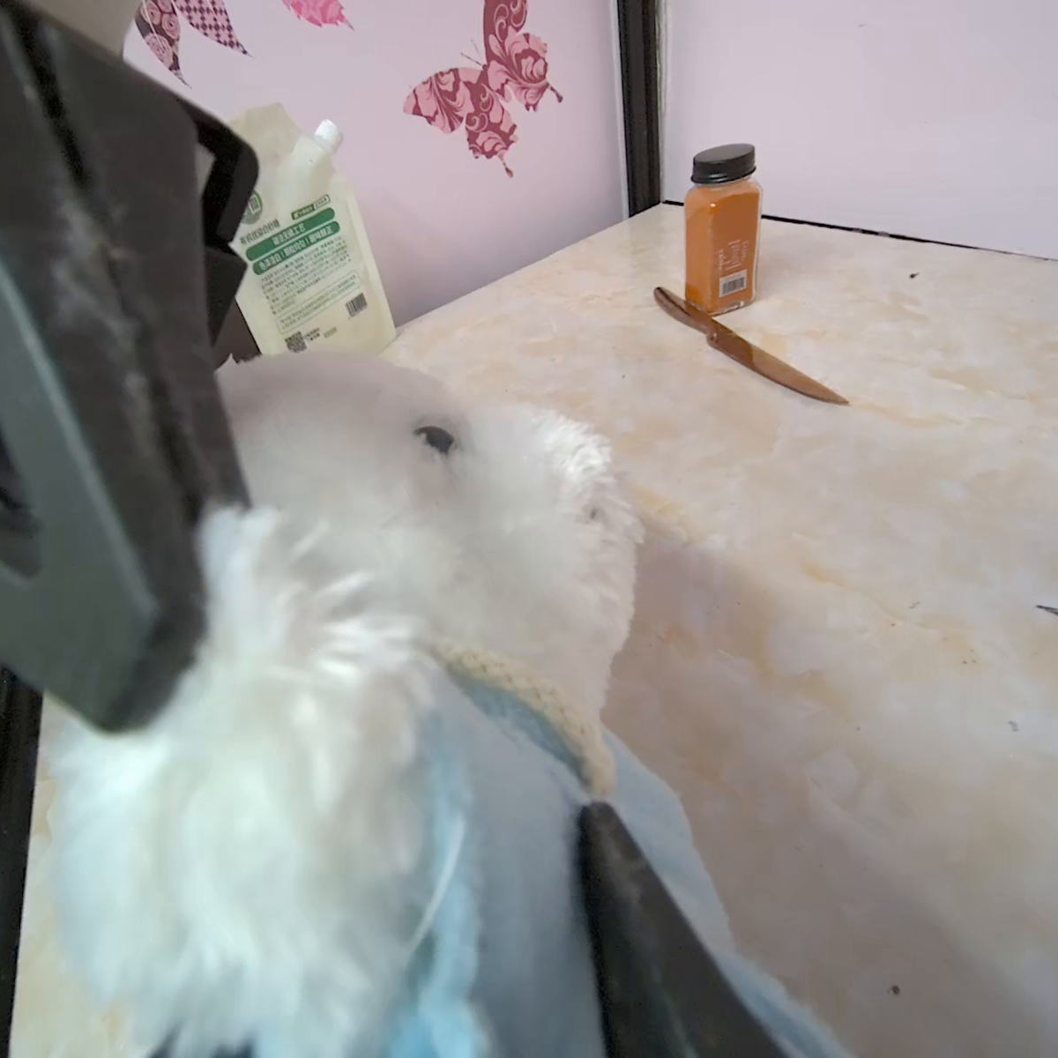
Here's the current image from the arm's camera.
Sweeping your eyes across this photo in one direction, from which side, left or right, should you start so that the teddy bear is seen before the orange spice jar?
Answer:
Left
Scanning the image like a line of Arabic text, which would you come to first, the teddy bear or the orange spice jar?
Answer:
The orange spice jar
